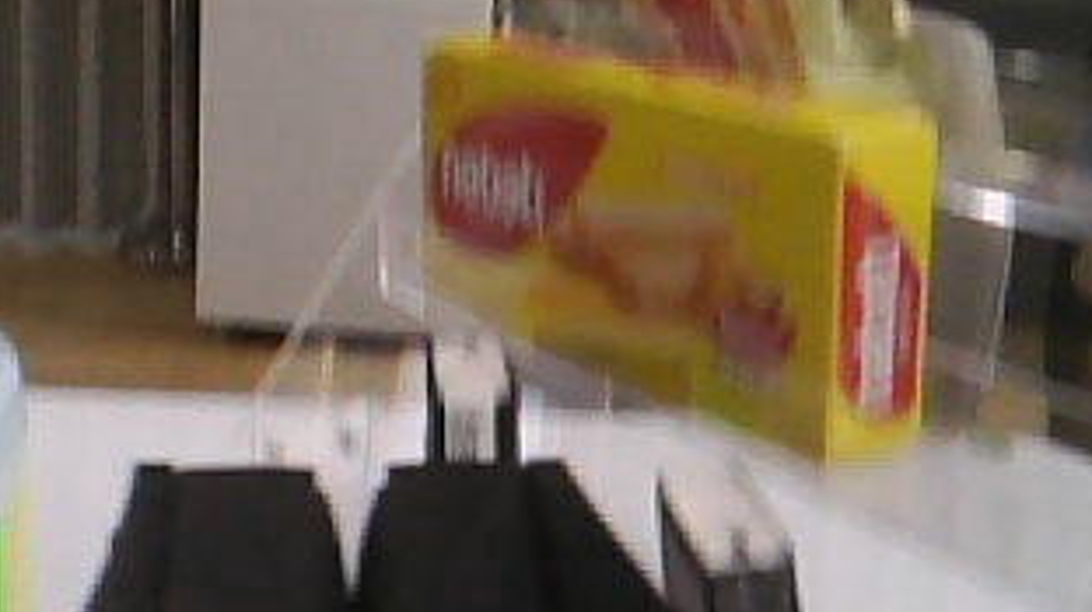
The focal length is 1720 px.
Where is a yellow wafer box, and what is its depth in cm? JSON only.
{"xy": [708, 239], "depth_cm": 49.1}
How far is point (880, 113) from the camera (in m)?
0.471
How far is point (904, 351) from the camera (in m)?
0.469
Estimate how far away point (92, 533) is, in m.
0.756
